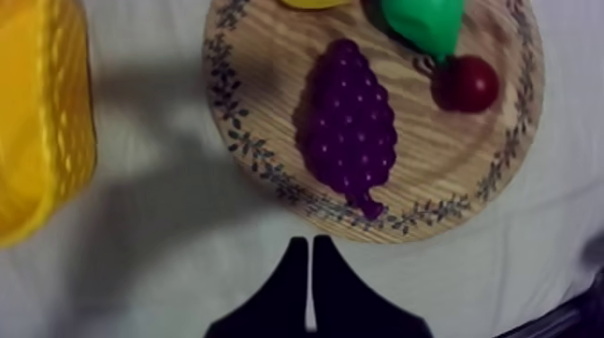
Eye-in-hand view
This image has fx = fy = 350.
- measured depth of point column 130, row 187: 29.1 cm
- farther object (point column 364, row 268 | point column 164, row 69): Point column 364, row 268
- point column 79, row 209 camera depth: 29.0 cm
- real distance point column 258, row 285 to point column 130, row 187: 15.0 cm
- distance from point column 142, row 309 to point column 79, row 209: 12.0 cm
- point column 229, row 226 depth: 30.4 cm
